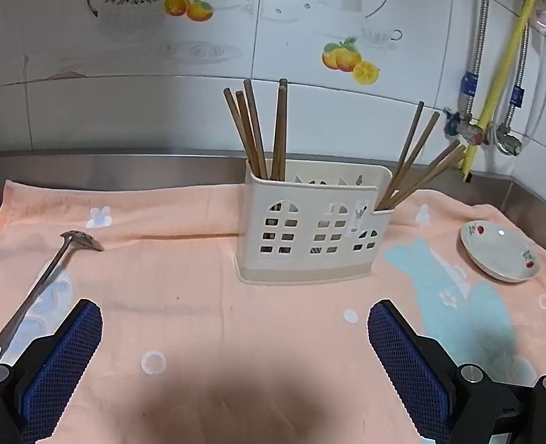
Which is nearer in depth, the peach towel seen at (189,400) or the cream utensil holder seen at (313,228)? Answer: The peach towel.
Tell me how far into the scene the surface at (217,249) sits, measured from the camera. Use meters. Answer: 0.459 m.
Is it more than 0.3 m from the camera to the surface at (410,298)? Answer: Yes.
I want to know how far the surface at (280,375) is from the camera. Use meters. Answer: 0.304 m.
